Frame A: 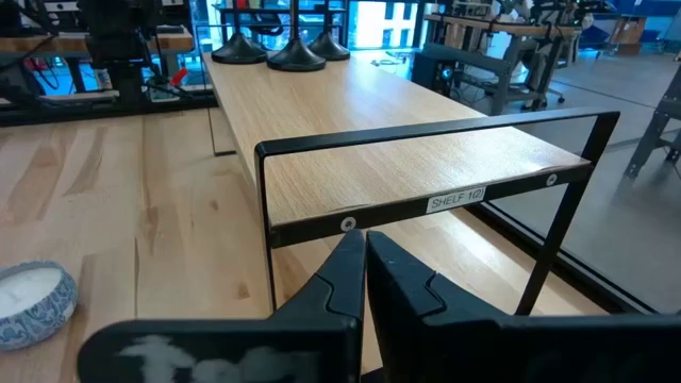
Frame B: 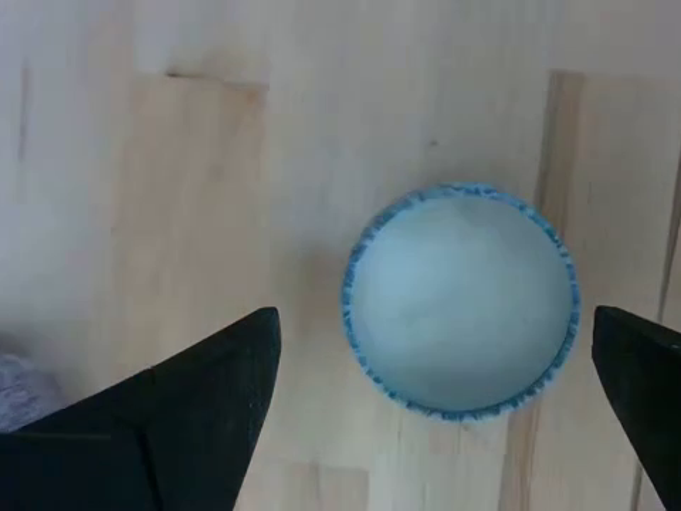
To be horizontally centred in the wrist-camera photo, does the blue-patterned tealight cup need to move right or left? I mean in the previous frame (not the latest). right
